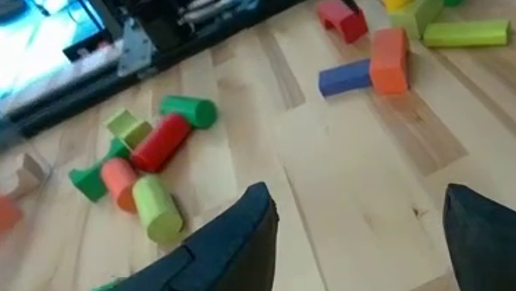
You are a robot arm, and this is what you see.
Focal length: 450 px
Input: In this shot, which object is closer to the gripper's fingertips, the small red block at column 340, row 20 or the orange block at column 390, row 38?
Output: The orange block.
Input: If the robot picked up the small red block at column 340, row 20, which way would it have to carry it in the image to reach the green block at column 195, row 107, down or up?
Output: Down.
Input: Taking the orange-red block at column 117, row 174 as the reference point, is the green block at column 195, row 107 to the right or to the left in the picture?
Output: Right.
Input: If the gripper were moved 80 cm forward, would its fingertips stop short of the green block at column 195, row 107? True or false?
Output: False.
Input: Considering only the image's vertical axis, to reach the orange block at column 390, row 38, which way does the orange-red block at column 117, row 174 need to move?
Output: Up.
